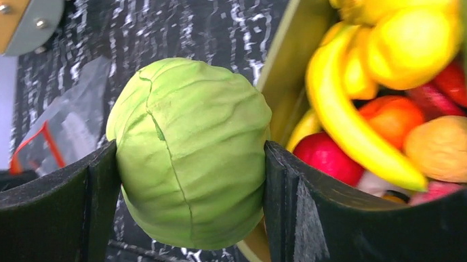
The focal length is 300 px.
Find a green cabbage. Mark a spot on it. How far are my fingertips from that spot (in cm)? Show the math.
Where the fingertips would meet: pixel (192, 145), depth: about 14.9 cm
Green cabbage: pixel (190, 114), depth: about 11.7 cm
Ahead = object depth - fingertip depth = 11.7 - 14.9 = -3.2 cm
Right of the fingertips: about 0.1 cm
Down from the fingertips: about -1.6 cm
Total distance = sqrt(ahead^2 + right^2 + down^2) = sqrt((-3.2)^2 + 0.1^2 + (-1.6)^2) = 3.6 cm
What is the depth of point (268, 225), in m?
0.13
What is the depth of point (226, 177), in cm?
11.7
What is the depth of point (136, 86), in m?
0.13
